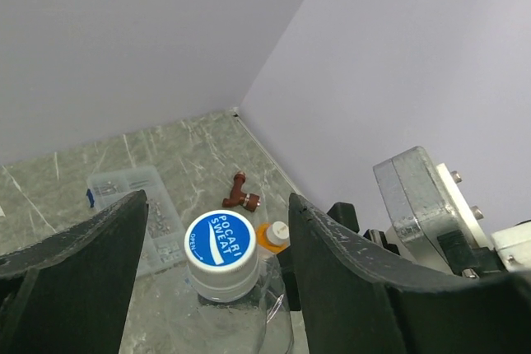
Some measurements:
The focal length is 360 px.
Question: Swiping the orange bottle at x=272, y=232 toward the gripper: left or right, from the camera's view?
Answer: left

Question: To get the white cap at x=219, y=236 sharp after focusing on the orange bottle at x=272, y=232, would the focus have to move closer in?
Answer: yes

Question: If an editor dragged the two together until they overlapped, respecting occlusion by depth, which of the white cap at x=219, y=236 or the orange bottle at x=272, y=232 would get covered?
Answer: the orange bottle

